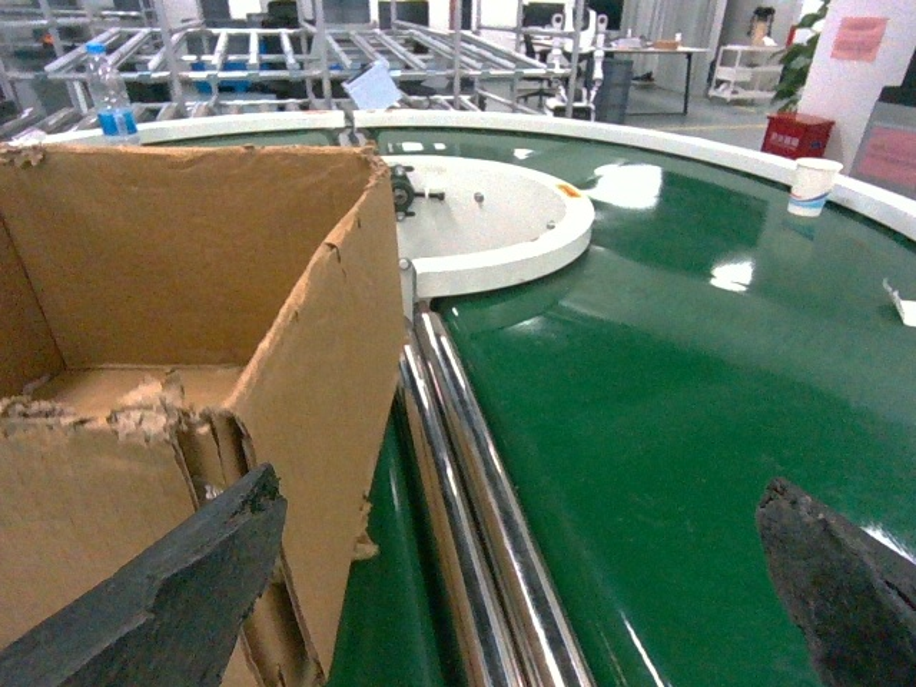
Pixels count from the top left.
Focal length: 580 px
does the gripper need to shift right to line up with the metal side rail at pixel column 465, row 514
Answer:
no
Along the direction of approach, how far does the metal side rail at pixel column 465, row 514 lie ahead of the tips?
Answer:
Projected onto the approach axis, the distance from the fingertips to the metal side rail at pixel column 465, row 514 comes to 215 mm.
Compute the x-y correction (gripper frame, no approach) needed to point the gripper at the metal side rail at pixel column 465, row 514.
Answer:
The alignment correction needed for the metal side rail at pixel column 465, row 514 in the end effector's frame is 14 mm left and 227 mm down.
